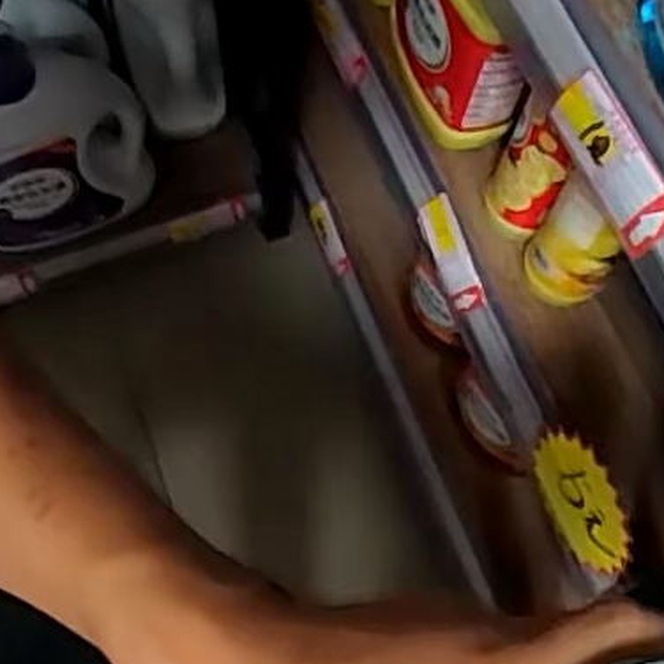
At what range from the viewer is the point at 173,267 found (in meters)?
1.255

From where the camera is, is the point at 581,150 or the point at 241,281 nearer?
the point at 581,150

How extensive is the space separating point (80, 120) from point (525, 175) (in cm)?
47.6

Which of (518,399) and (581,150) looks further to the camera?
(518,399)

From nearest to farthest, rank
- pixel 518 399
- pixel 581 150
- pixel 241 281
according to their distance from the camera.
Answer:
pixel 581 150, pixel 518 399, pixel 241 281

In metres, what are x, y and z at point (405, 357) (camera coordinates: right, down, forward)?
(0.081, 0.027, 1.159)

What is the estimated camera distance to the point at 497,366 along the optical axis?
0.809m

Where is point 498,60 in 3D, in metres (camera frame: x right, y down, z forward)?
(0.111, -0.183, 0.672)

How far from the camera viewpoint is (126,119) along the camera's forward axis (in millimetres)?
990

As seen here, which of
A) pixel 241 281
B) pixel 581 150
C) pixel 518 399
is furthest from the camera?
pixel 241 281

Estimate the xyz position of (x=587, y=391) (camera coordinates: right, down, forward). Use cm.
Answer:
(18.6, 4.1, 76.3)

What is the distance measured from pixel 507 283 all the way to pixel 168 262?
603mm

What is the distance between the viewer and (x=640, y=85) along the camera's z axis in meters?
0.509

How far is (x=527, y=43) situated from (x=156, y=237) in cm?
64.5

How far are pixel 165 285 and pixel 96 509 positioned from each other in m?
0.941

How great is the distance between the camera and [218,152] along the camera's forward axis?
1.135 metres

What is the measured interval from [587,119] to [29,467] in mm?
339

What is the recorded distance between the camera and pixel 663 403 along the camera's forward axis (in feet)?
2.390

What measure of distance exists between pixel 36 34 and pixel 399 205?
16.63 inches

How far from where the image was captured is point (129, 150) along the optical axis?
1.022m

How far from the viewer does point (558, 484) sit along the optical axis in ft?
2.350

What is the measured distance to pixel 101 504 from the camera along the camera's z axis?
34.4cm
